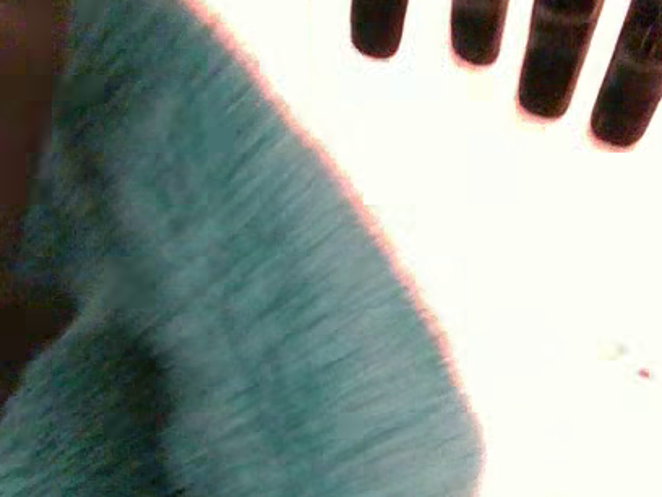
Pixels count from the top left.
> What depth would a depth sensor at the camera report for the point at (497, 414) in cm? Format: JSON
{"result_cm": 49.0}
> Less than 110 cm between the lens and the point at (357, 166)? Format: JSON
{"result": true}
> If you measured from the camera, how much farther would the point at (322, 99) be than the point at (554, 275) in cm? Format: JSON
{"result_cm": 8.6}
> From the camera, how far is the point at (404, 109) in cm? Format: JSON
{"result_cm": 55.9}
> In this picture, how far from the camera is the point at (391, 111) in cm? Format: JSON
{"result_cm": 56.2}
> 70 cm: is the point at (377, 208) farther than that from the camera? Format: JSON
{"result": false}
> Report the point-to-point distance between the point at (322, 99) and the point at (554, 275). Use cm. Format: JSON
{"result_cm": 25.5}
